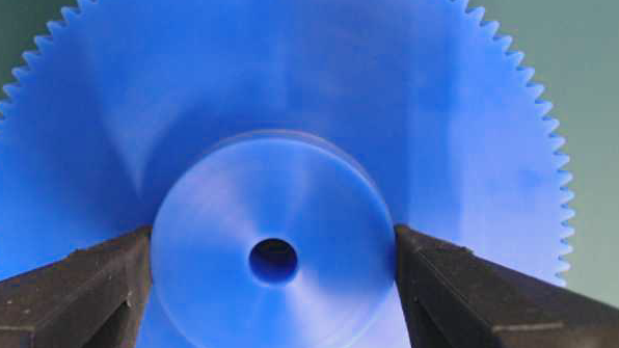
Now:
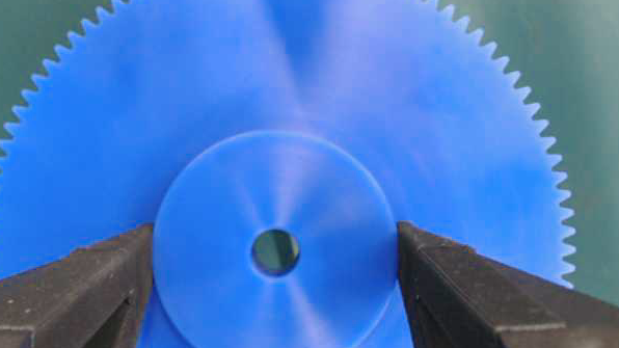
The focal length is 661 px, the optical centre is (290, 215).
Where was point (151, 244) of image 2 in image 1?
moved
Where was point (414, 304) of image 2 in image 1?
on the gripper
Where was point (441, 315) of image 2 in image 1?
on the gripper
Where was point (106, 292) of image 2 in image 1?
on the gripper
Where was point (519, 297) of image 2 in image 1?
on the gripper
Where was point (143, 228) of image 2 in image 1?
moved
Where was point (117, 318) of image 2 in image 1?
on the gripper
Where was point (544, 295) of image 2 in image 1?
on the gripper
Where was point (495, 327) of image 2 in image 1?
on the gripper
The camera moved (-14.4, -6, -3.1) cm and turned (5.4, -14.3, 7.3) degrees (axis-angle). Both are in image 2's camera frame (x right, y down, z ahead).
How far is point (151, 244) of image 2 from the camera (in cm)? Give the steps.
In image 1: it moved, so can't triangulate
Estimated depth ≈ 16.7 cm
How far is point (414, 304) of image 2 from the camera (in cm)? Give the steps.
In image 1: it moves with the camera, so can't triangulate
Estimated depth ≈ 14.5 cm
